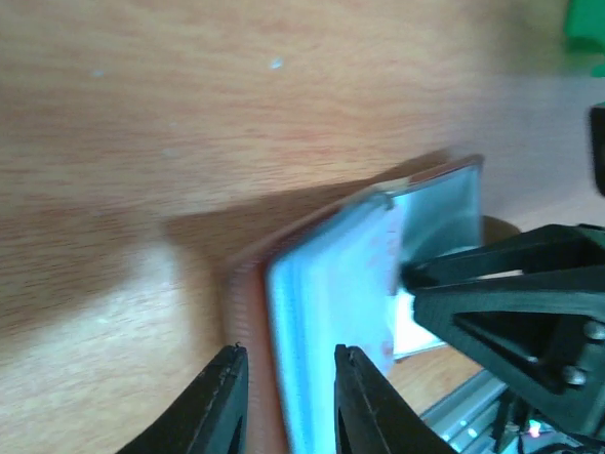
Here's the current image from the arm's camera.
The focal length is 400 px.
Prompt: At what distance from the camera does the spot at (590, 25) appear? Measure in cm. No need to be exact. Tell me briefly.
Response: Along the camera's viewing axis, the spot at (590, 25) is 25 cm out.

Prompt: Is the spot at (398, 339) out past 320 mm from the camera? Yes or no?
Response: No.

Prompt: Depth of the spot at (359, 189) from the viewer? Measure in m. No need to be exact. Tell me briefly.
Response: The spot at (359, 189) appears at a camera distance of 0.16 m.

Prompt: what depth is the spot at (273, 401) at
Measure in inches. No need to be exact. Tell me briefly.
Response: Along the camera's viewing axis, the spot at (273, 401) is 5 in out.

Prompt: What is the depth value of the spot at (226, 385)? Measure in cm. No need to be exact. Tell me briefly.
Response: The distance between the lens and the spot at (226, 385) is 7 cm.

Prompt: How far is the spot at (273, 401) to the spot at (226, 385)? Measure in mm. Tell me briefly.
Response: The spot at (273, 401) and the spot at (226, 385) are 66 mm apart.

